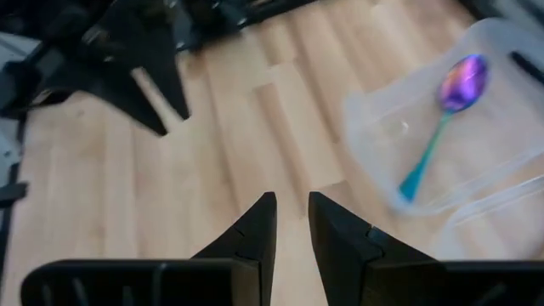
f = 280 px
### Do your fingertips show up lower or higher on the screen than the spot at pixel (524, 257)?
Higher

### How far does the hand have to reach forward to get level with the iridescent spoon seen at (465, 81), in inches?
8.4 inches

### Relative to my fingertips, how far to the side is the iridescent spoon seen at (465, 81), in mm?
Right by 203 millimeters

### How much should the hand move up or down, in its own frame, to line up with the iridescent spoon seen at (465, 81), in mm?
Up by 26 millimeters

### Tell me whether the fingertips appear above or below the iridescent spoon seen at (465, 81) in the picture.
Below

